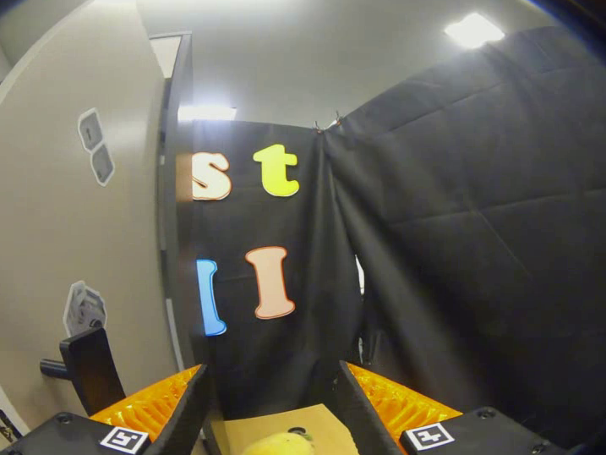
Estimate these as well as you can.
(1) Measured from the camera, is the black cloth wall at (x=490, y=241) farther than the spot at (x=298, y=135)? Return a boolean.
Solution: false
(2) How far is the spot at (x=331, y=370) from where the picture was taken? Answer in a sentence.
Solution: Relative to the camera, the spot at (x=331, y=370) sits at a depth of 968 millimetres.
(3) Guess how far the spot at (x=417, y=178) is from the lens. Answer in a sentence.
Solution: The distance between the lens and the spot at (x=417, y=178) is 789 millimetres.
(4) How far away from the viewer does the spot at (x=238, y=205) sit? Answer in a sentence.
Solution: The camera sees the spot at (x=238, y=205) at a depth of 1017 millimetres.
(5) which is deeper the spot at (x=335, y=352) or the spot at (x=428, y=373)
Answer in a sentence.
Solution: Between the spot at (x=335, y=352) and the spot at (x=428, y=373), the greater distance from the camera belongs to the spot at (x=335, y=352).
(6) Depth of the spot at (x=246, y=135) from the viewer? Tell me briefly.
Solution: The depth of the spot at (x=246, y=135) is 1133 millimetres.
